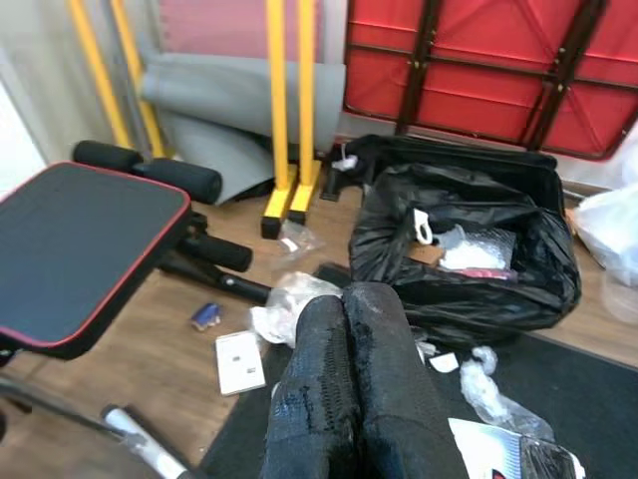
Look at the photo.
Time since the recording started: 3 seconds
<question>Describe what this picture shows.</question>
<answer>A gripper with dark fingers points into a cluttered room with a wooden floor, where there is a bin lined with a black bag, scattered plastic wrappings, a padded black bench with red edging, yellow posts and red panels along the wall.</answer>
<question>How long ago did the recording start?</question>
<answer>The recording started 3 seconds ago.</answer>
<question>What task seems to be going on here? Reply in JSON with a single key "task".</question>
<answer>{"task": "picking up litter from the floor and putting it in a lined bin"}</answer>
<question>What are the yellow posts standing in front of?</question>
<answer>The two upright yellow posts near the middle are standing in front of a grey rolled-up mat.</answer>
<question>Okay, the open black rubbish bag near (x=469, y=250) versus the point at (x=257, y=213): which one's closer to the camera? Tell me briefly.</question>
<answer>It looks like the open black rubbish bag near (x=469, y=250) is nearer.</answer>
